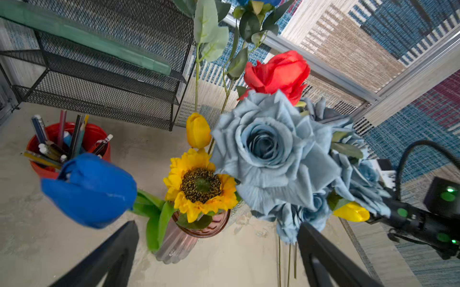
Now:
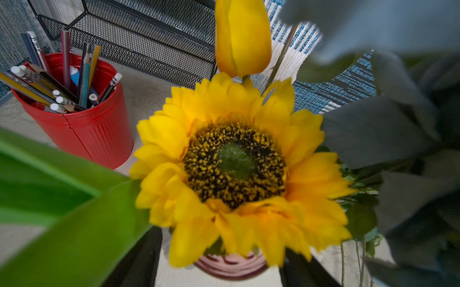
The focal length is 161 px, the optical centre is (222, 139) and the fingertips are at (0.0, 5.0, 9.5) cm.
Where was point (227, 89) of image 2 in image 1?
[195, 156]
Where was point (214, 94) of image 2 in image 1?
[190, 159]
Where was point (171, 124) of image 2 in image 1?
[176, 177]
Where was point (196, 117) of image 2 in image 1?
[183, 169]
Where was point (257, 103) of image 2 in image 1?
[207, 159]
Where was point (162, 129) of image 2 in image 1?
[173, 180]
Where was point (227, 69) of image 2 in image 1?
[193, 145]
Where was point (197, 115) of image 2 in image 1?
[183, 168]
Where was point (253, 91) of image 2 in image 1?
[205, 155]
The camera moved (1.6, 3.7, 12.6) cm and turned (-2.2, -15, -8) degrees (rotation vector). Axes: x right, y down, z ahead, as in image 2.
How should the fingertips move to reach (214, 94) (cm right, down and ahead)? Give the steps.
Same point in image 1: (190, 159)
Lens distortion: small, but non-square pixels can throw off triangulation
Depth by eye ≈ 8.8 cm
Right of the camera ≈ -0.4 cm
Down from the camera ≈ -2.3 cm
From the fingertips = (right, down, depth) - fingertips = (-0.4, -2.3, 8.8) - (0.0, 5.0, 9.5) = (-0.4, -7.3, -0.7) cm
If I closed now, would that point be between the fingertips? no
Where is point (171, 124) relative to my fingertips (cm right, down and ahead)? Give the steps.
Same point in image 1: (176, 177)
Lens distortion: small
With the camera's turn undone = (176, 177) rotated by (2.2, 15, 8) degrees = (215, 166)
Parallax in x = 215 - 171 = 44 px
Pixels from centre = 215 - 222 = -7 px
Depth = (focal length × move right - pixels from centre × move ahead) / parallax = (161 × 1.6 - (-7) × 12.6) / 44 = (257.6 - (-88.2)) / 44 = 345.8 / 44 = 7.9 cm
Right of the camera = (x - centre x) × depth / focal length = (171 - 222) × 7.9 / 161 = -2.5 cm
Down from the camera = (y - centre y) × depth / focal length = (124 - 139) × 7.9 / 161 = -0.7 cm
From the fingertips = (right, down, depth) - fingertips = (-2.5, -0.7, 7.9) - (0.0, 5.0, 9.5) = (-2.5, -5.7, -1.6) cm
If I closed now, would that point be between the fingertips? no
